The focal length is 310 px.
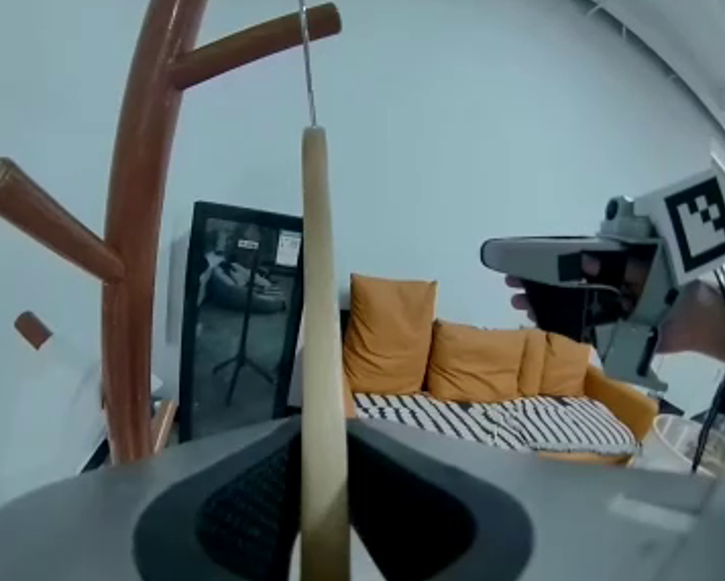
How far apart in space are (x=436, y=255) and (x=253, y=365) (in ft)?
3.114

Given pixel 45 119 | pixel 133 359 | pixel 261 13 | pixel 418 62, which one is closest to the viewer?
pixel 133 359

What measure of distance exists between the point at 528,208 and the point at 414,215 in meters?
0.670

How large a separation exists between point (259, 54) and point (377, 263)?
126.7 centimetres

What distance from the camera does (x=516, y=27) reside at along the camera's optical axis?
4.357ft

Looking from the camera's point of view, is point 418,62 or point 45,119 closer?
point 45,119

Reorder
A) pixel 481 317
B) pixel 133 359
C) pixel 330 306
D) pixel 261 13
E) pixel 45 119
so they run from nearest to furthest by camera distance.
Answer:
pixel 330 306 < pixel 133 359 < pixel 45 119 < pixel 261 13 < pixel 481 317

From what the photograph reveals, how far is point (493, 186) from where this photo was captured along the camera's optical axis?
145.8cm

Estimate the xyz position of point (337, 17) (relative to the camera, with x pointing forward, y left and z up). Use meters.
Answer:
(0.120, 0.008, 0.136)

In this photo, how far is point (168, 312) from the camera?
117.0 centimetres

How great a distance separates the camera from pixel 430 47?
48.68 inches

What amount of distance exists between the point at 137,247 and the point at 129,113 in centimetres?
7.1

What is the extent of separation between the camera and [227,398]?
100.4cm

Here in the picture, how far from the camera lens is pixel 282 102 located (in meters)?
1.133

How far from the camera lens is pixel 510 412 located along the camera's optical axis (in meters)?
1.323

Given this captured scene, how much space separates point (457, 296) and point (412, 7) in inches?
57.41

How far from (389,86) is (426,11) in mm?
506

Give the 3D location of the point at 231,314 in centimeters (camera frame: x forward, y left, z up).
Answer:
(93.8, 42.4, -8.4)

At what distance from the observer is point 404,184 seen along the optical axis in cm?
134.3

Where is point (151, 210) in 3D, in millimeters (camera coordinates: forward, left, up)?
(135, 111, 41)

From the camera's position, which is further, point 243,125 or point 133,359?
point 243,125

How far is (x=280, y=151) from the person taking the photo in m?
1.185

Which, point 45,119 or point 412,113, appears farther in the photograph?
point 412,113
